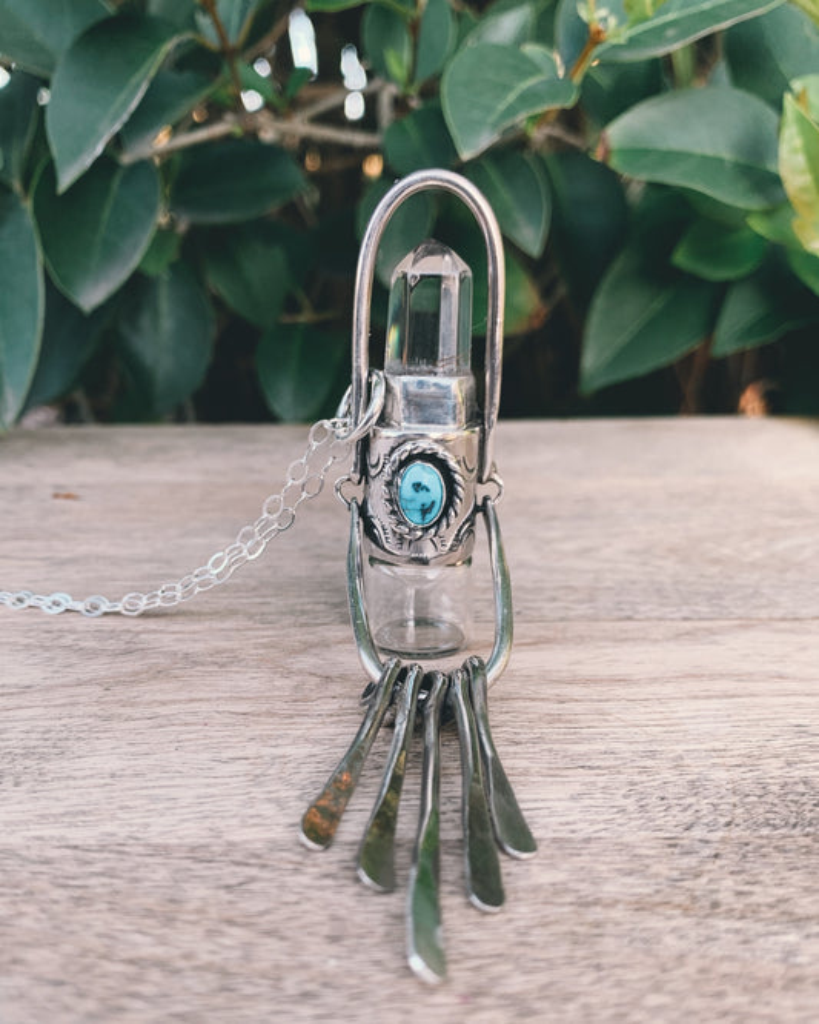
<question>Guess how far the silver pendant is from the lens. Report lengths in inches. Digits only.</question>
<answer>7</answer>
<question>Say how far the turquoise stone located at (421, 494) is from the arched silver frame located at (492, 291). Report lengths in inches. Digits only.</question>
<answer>1</answer>
